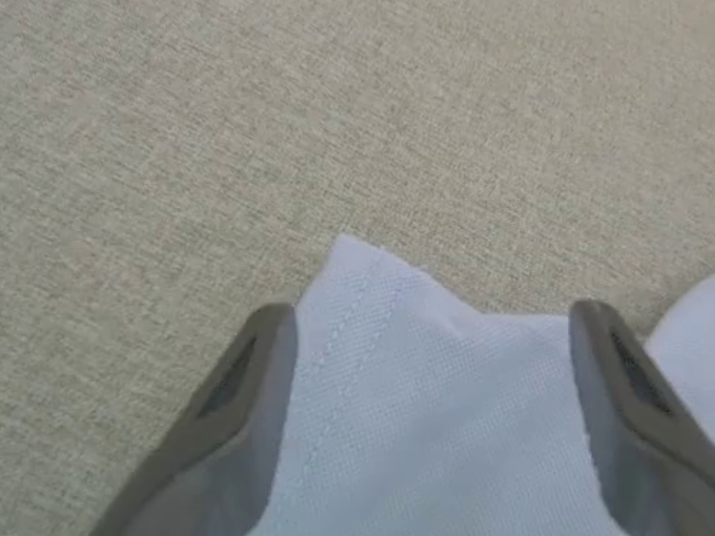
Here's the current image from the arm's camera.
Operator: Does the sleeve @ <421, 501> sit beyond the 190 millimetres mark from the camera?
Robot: No
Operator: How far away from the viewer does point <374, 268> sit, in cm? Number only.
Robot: 15.6
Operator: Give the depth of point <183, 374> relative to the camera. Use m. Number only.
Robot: 0.147
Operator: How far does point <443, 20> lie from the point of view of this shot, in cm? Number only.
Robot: 23.8
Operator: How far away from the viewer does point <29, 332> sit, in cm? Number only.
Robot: 14.4
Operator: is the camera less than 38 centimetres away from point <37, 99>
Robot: Yes
